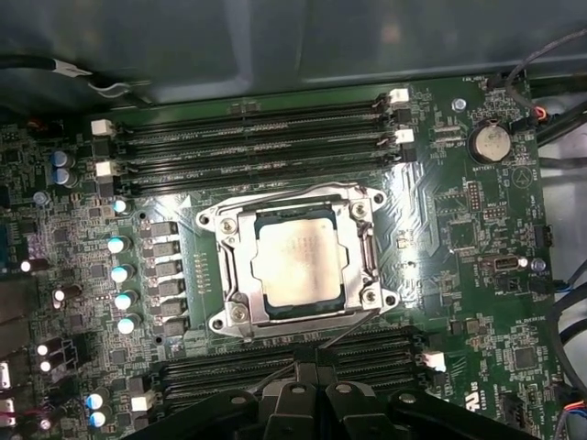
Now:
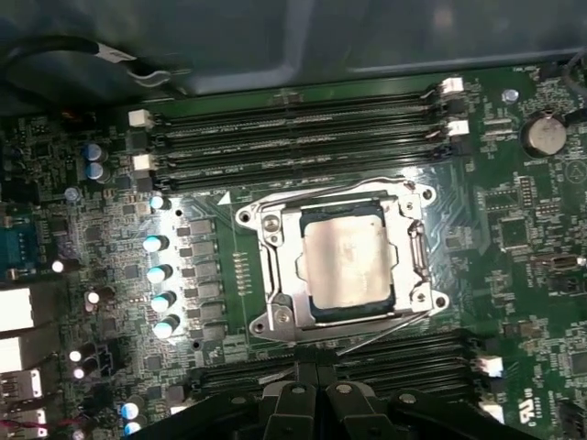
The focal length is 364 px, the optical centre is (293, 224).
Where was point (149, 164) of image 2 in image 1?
[111, 170]
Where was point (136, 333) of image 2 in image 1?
[102, 328]
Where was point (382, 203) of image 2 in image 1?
[334, 206]
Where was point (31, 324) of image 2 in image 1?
out of view
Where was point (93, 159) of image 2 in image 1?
[59, 166]
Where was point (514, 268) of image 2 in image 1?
[461, 268]
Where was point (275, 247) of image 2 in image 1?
[232, 249]
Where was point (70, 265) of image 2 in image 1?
[38, 264]
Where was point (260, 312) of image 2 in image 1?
[219, 309]
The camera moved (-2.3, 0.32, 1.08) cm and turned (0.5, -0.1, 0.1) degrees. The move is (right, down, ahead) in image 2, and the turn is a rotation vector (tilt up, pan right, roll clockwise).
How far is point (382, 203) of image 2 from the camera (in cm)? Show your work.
Match in image 1: (334, 206)
Lens distortion: small
With the camera's turn undone = (334, 206) rotated by (-0.5, 0.1, -0.1) degrees = (335, 209)
Disparity in x = 335 - 382 = -47 px
Pixels from centre = 335 - 293 = 42 px
Depth = (focal length * move right - pixels from centre * move ahead) / disparity = (364 * (-2.3) - 42 * 1.08) / (-47) = (-837.2 - 45.36) / (-47) = -882.56 / (-47) = 18.8 cm
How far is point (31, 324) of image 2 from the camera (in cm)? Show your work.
Match in image 1: out of view, so can't triangulate
Depth ~ 14.9 cm
